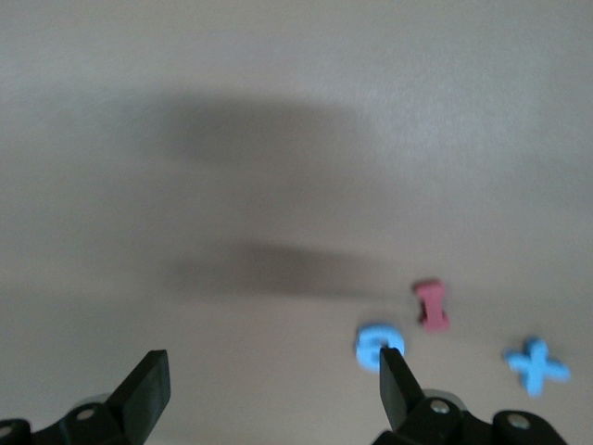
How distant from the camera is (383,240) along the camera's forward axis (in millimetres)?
225

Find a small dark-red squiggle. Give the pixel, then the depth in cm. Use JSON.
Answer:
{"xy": [432, 304], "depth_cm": 22.7}

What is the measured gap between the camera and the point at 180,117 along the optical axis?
211 millimetres

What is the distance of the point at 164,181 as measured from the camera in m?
0.223

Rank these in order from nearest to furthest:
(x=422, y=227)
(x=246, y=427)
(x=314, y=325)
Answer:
(x=422, y=227), (x=314, y=325), (x=246, y=427)

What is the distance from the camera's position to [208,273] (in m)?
0.241

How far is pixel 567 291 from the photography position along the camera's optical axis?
22.5 cm

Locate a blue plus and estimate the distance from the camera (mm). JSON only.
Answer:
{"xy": [536, 364], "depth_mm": 231}

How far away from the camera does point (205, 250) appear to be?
23.5 centimetres

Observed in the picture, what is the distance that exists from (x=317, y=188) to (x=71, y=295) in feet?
0.624

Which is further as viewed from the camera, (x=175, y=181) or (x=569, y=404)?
(x=569, y=404)

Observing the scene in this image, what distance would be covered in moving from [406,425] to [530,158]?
177 millimetres

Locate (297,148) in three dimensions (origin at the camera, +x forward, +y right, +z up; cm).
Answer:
(21.2, -0.1, 4.4)

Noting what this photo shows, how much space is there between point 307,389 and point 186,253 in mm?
136

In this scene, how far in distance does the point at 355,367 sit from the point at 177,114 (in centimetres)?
20.7

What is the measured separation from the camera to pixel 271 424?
283mm

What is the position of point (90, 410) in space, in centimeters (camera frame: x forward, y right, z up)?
(10.5, -6.1, -5.5)

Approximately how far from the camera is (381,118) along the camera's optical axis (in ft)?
0.671

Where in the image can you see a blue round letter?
(379, 345)

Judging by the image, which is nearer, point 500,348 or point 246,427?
point 500,348
